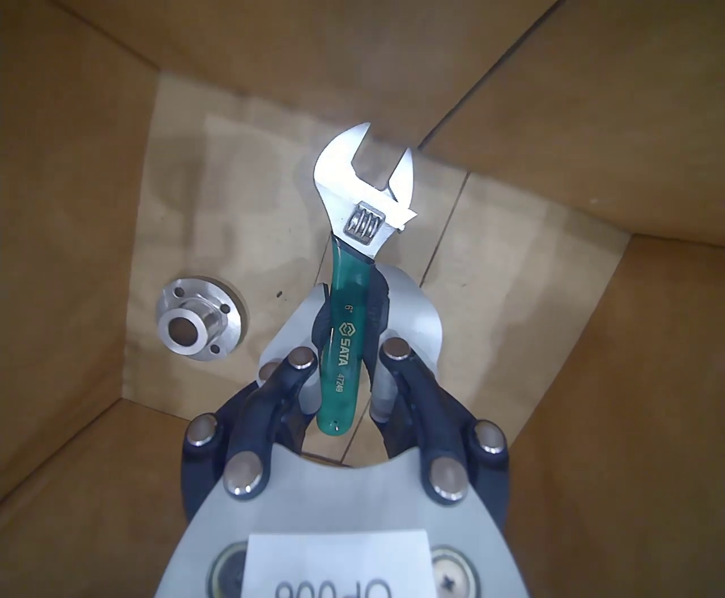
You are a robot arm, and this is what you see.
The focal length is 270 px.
Q: Compute the depth of the spot at pixel (285, 409) in camera coordinates. (Unit: inches) Format: JSON
A: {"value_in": 3.0}
Q: i need the depth for the spot at pixel (76, 154)
(Unit: inches) Format: JSON
A: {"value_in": 4.6}
Q: How far off is the spot at pixel (104, 167) from whoever took this picture (inches)? Format: JSON
A: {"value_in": 5.1}
Q: depth of the spot at pixel (130, 149)
(Unit: inches) Format: JSON
A: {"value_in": 5.5}
Q: How far from the spot at pixel (413, 430) is the spot at pixel (362, 183) (inches)? Format: JSON
A: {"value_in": 3.8}
